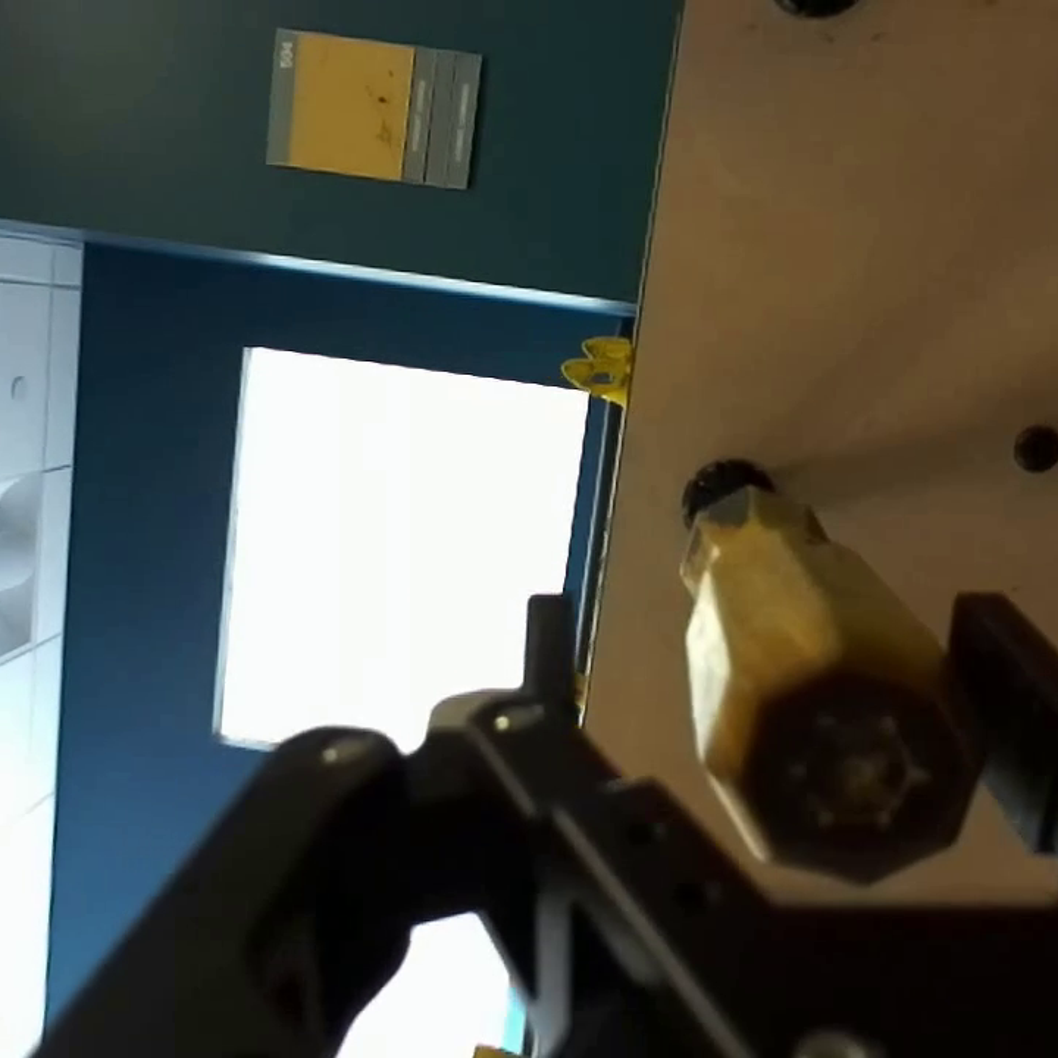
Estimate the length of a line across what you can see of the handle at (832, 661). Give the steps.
Real size ≈ 3.4 cm
Edges: (690, 702), (931, 634)
Size in the image = √((931 - 690)² + (702 - 634)²) = 250 px
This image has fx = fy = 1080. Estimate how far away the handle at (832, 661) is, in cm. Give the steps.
Depth = focal length × real size / size in the image = 1080 × 3.4 / 250 = 14.7 cm
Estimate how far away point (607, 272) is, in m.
1.824
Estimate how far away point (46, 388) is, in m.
2.713
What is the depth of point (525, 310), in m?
2.766
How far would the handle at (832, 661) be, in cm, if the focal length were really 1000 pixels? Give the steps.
Depth = focal length × real size / size in the image = 1000 × 3.4 / 250 = 13.6 cm
